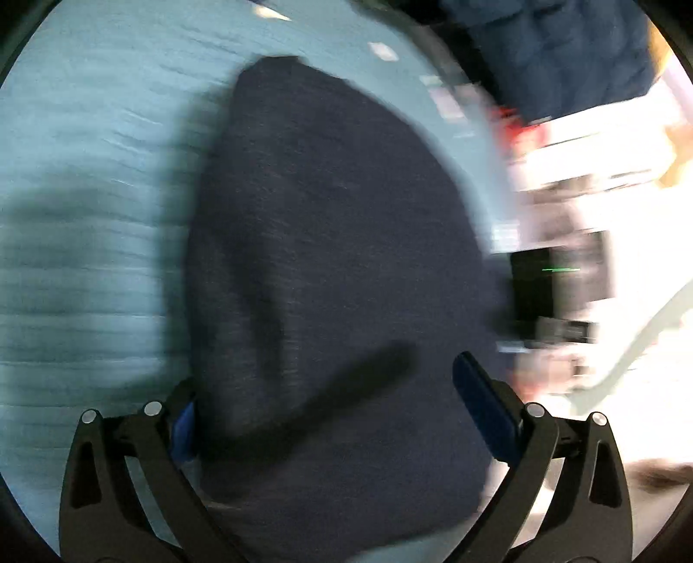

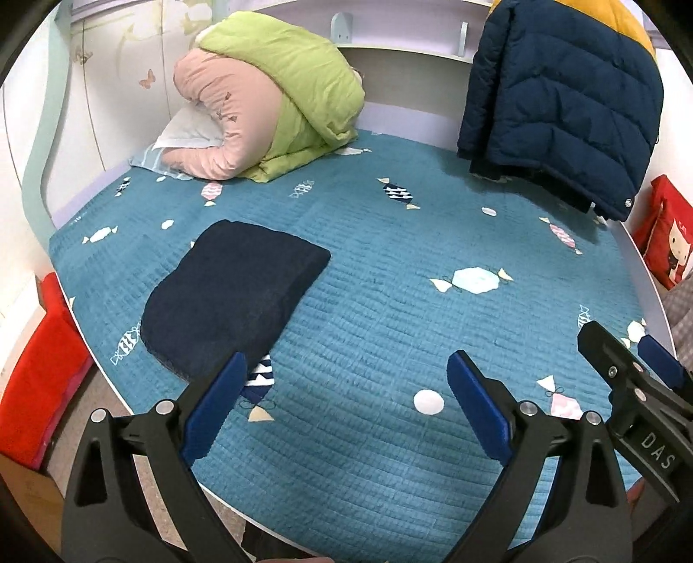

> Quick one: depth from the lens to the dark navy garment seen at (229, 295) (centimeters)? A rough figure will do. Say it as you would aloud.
thirty-seven centimetres
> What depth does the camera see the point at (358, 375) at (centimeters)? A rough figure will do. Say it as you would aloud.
thirty-four centimetres
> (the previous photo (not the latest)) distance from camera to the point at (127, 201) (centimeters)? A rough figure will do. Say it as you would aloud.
eight centimetres
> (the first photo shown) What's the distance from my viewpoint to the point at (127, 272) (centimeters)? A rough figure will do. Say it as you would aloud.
eight centimetres
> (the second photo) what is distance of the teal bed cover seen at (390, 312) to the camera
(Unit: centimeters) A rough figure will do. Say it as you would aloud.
forty-one centimetres
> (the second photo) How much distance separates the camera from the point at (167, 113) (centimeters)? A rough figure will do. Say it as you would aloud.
eighty-four centimetres
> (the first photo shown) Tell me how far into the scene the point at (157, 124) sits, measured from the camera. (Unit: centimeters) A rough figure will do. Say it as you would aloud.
nine centimetres
